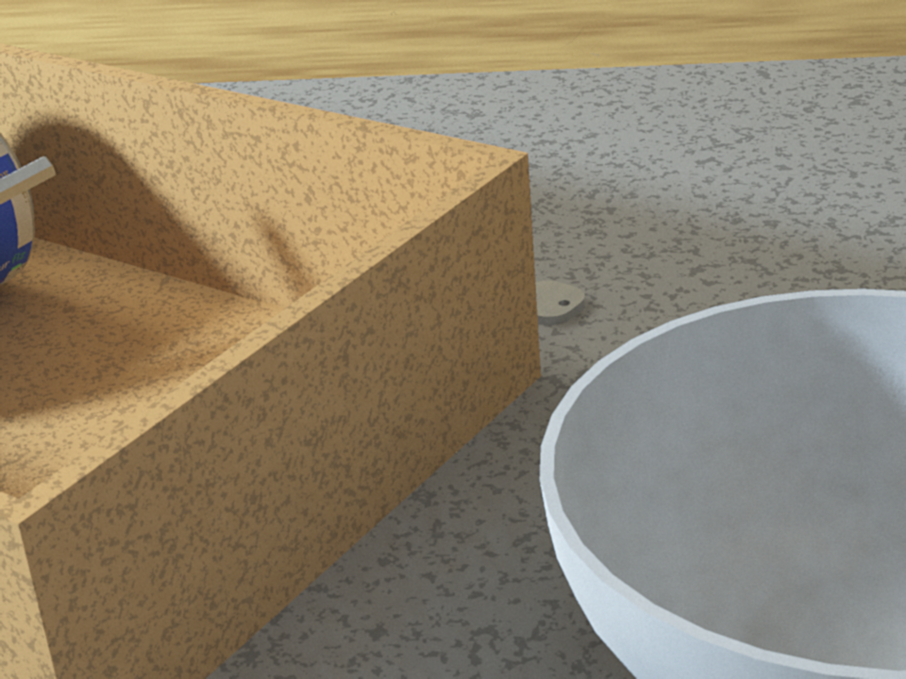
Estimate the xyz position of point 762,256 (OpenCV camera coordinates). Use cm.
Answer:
(10.4, -2.8, 59.9)

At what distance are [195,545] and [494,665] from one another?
78mm

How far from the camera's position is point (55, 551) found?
37.9 centimetres

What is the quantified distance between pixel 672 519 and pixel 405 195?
142mm

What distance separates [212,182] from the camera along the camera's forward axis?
0.578 meters

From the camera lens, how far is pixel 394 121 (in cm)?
72.1

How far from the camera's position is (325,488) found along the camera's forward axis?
46.0 centimetres

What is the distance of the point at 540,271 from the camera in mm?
602

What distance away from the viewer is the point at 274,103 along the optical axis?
552 mm

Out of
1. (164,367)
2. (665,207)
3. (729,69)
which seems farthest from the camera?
(729,69)

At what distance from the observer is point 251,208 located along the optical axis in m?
0.574

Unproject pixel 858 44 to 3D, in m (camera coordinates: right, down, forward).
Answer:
(0.223, -0.163, 0.980)

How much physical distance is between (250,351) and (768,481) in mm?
138

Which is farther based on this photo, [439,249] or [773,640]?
[439,249]

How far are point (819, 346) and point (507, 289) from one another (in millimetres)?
99

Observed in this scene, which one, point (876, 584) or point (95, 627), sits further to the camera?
point (876, 584)

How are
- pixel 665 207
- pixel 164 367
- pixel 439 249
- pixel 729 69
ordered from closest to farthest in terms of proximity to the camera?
pixel 439 249 → pixel 164 367 → pixel 665 207 → pixel 729 69

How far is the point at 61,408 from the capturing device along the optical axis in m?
0.543

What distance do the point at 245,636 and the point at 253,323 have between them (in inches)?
6.17

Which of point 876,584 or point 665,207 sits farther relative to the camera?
point 665,207

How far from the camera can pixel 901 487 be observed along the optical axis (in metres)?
0.455

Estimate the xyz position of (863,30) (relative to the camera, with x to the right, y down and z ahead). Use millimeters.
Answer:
(225, -170, 976)

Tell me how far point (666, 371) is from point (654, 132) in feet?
0.861
